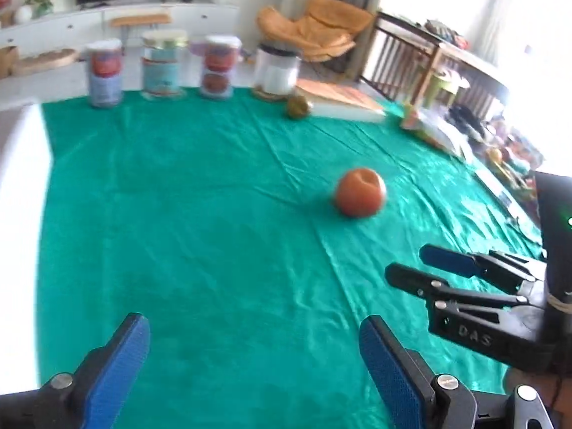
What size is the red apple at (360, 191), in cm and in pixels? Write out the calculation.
Physical size ≈ 6.4 cm
Edge pixels: (360, 167), (360, 218)
Size in pixels = 218 − 167 = 51 px
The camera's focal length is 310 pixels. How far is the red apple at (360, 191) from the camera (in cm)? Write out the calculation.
Depth = focal length × physical size / size in pixels = 310 × 6.4 / 51 = 38.9 cm
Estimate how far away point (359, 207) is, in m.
0.363
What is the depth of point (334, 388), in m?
0.240
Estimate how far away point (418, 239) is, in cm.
38.7
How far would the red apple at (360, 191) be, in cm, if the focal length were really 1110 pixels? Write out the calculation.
Depth = focal length × physical size / size in pixels = 1110 × 6.4 / 51 = 139.3 cm
